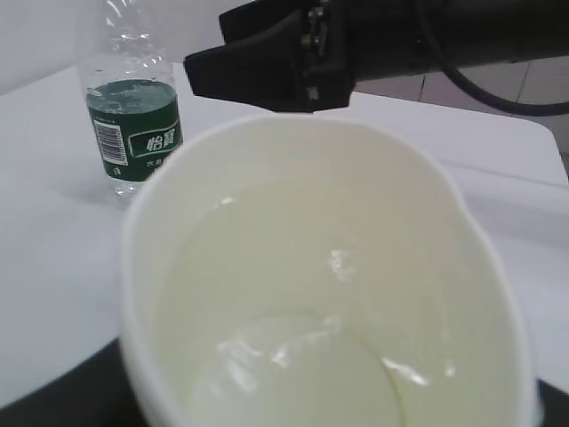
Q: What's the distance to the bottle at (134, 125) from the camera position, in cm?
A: 27.6 cm
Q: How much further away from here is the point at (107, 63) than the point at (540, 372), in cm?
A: 4.4 cm
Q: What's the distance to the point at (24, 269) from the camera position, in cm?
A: 27.0 cm
